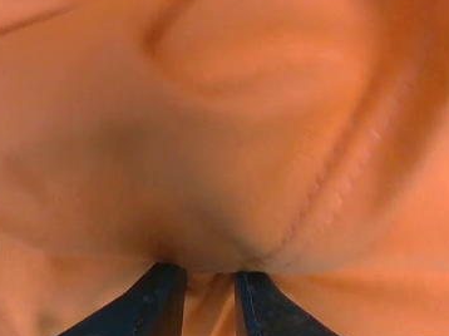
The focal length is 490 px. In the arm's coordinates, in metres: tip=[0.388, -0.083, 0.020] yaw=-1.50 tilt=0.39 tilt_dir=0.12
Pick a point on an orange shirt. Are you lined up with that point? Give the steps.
Orange shirt: at (199, 88)
Going straight down, the gripper lands at: (207, 261)
Gap right in the image ≈ 0.000 m
Gap up in the image ≈ 0.054 m
Image right, in the arm's axes = (cos(yaw), sin(yaw)) = (cos(-1.50), sin(-1.50)) = (0.071, -0.997)
Image up, in the arm's axes = (-sin(yaw), cos(yaw)) = (0.997, 0.071)
Move = gap right * image right + gap up * image up = 0.000 * (0.071, -0.997) + 0.054 * (0.997, 0.071) = (0.054, 0.004) m
New position = tip + move = (0.388, -0.083) + (0.054, 0.004) = (0.442, -0.079) m
Length of the move = sqrt(0.054^2 + 0.004^2) = 0.054 m
Lined up (within 0.02 m)? 0.054 >= 0.02, so no
